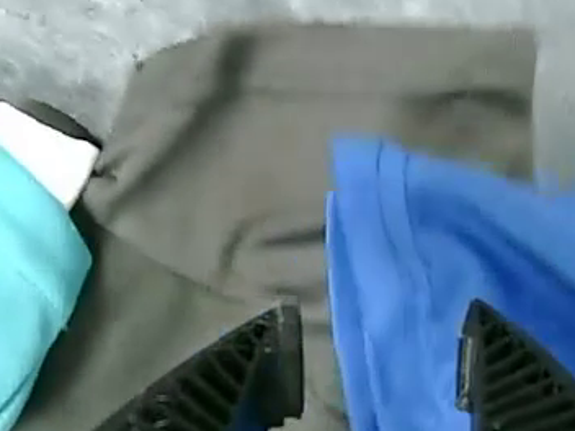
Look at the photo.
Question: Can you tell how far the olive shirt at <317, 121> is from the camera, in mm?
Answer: 183mm, roughly.

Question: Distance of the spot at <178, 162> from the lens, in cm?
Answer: Depth: 18.2cm.

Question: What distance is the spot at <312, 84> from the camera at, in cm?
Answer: It's roughly 18.0cm from the lens.

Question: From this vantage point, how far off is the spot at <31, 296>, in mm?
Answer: Around 166mm.

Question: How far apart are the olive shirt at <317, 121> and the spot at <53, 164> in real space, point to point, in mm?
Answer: approx 62mm

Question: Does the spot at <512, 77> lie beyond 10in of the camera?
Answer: no

